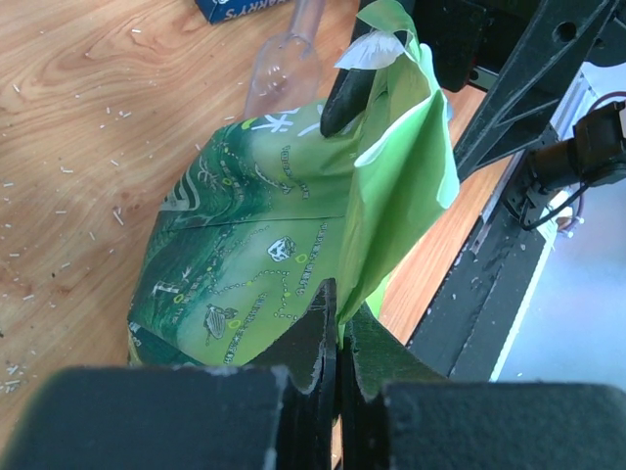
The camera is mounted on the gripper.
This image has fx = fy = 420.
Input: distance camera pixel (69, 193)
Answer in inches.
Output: Around 12.1 inches
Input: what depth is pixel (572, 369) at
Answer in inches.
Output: Around 21.9 inches
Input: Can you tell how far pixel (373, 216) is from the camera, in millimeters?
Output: Around 93 millimeters
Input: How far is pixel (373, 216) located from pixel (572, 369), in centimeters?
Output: Around 60.9 centimeters
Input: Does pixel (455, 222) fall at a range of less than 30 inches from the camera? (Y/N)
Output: Y
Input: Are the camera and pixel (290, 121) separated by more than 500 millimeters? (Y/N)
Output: N
